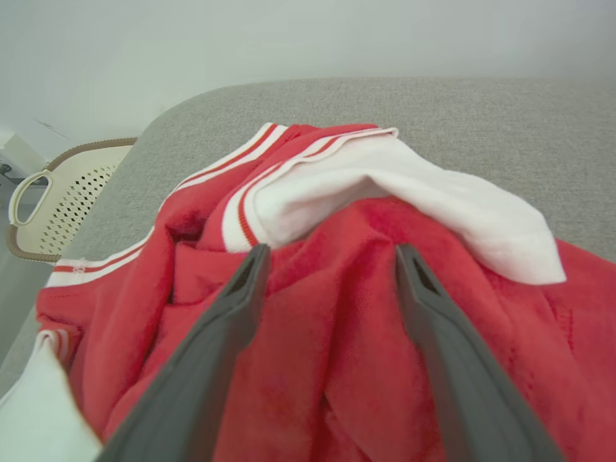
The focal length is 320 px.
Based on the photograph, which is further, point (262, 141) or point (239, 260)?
point (262, 141)

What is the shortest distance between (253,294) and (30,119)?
0.70 m

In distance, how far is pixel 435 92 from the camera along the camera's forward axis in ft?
0.74

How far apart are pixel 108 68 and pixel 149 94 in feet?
0.19

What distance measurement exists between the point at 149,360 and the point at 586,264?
16.8cm

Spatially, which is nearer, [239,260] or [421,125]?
[239,260]

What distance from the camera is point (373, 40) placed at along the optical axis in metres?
0.34

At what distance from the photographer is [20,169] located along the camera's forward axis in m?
0.61

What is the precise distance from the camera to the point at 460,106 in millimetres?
205

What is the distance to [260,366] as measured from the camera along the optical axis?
0.09 m

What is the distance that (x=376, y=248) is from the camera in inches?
3.66

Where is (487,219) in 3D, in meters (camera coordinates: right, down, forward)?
(0.056, -0.004, 0.095)

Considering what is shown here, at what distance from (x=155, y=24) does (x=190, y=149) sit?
0.855ft

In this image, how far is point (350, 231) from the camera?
0.09 metres

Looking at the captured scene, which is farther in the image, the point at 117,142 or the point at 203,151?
the point at 117,142

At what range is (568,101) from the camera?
0.20 metres

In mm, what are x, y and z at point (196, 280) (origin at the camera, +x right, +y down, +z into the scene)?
(-39, 17, 112)
